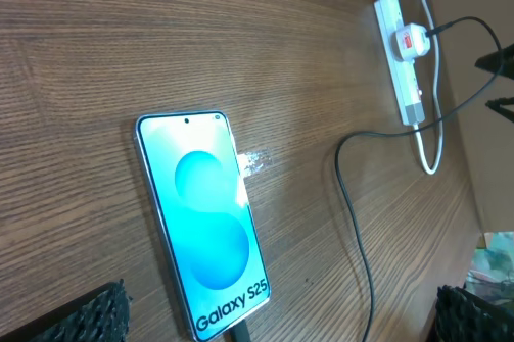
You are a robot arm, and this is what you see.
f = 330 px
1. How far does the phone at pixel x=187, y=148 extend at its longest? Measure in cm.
14.6
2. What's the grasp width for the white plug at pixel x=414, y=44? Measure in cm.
5.0
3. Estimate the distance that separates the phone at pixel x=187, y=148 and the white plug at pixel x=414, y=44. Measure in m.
0.418
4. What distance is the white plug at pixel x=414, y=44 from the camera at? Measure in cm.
49.2
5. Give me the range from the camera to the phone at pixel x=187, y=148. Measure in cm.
21.6
